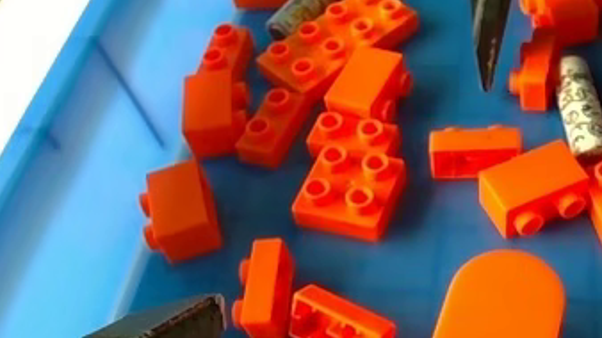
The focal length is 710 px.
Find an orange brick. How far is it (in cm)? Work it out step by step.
Position in the image: (182, 228)
Endpoints: (163, 170), (192, 256)
Size in the image = sqrt((192 - 163)^2 + (256 - 170)^2) = 91 px
Actual size: about 3.1 cm
Depth = focal length * actual size / size in the image = 710 * 3.1 / 91 = 24.2 cm
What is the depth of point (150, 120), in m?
0.242
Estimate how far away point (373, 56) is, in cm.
25.9
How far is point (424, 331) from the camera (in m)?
0.211
